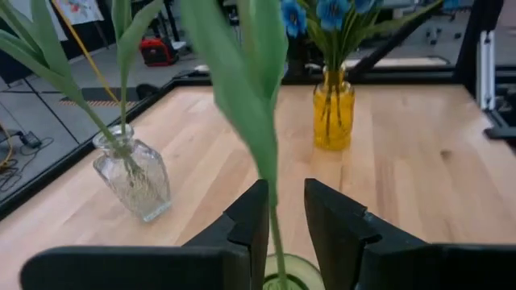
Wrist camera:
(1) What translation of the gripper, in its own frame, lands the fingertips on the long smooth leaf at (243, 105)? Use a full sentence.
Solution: Along the gripper's own axes, the long smooth leaf at (243, 105) is offset from the fingertips by 0.017 m left, 0.035 m up and 0.012 m forward.
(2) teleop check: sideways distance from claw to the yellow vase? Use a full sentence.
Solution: For the fingers to line up with the yellow vase, the hand should shift 0.099 m right.
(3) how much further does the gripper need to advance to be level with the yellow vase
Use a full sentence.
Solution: Measured along the approach axis, the fingertips are short of the yellow vase by 0.291 m.
